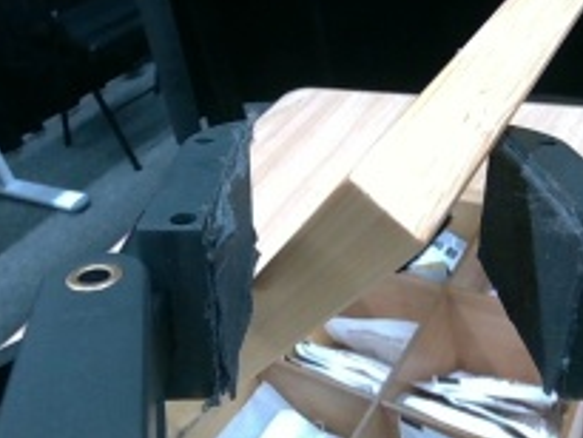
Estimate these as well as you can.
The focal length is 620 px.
Which one is deeper in the image, the point at (x=447, y=7) or the point at (x=291, y=425)? Tell me briefly. -> My answer is the point at (x=447, y=7).
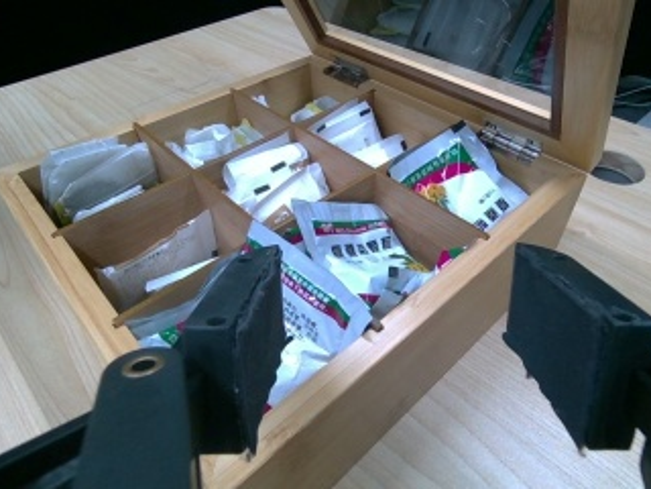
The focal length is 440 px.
Which one is deeper in the image, the point at (x=37, y=341) or the point at (x=617, y=180)? Tell me briefly. -> My answer is the point at (x=617, y=180).
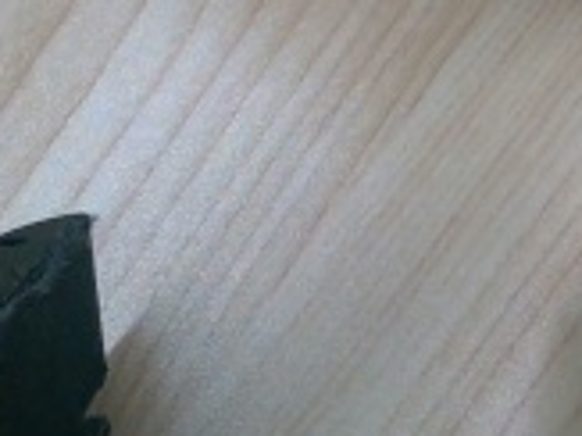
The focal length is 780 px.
Which one is deeper in the image, the point at (x=41, y=91) or the point at (x=533, y=309)? Tell me briefly. -> My answer is the point at (x=41, y=91).
